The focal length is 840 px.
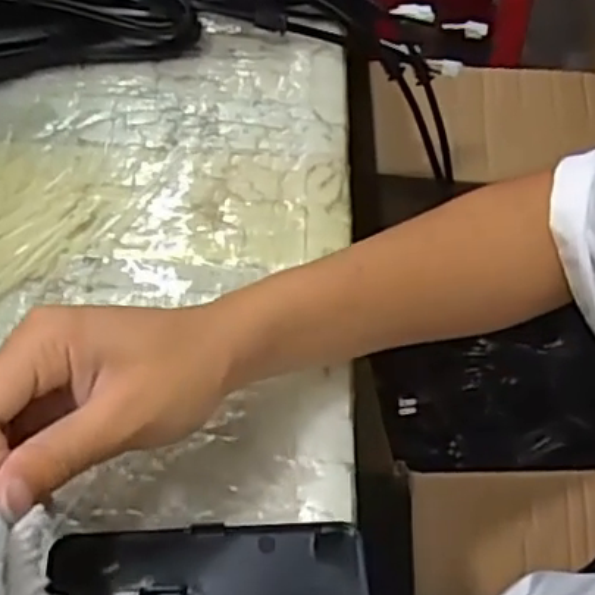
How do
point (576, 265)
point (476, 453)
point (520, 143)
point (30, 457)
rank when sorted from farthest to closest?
point (520, 143) > point (476, 453) > point (576, 265) > point (30, 457)

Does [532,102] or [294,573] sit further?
[532,102]

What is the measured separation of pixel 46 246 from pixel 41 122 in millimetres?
106

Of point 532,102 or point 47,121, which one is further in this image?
point 532,102

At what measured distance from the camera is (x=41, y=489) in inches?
11.02

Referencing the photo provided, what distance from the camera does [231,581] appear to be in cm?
35.1

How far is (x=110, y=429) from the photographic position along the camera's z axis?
299 mm

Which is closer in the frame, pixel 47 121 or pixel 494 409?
pixel 47 121

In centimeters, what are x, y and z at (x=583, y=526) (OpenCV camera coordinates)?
(22.9, 18.2, 68.2)

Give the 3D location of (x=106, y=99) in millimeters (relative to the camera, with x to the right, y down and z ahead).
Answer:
(-122, -127, 531)

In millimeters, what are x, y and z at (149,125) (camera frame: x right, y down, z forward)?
(-93, -108, 521)

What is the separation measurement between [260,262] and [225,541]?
15.9cm

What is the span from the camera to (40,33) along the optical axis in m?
0.550

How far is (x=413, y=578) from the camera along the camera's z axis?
67.6 centimetres

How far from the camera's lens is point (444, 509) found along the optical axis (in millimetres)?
686

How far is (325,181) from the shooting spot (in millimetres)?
508

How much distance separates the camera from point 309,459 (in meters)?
0.395

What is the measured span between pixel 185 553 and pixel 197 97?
299mm

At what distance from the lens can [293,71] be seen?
0.560 metres

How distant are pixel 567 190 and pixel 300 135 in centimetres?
18.1

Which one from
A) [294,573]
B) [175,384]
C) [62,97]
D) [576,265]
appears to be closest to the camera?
[175,384]

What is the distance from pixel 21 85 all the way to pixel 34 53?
0.025m

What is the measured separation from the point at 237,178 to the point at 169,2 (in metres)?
0.141
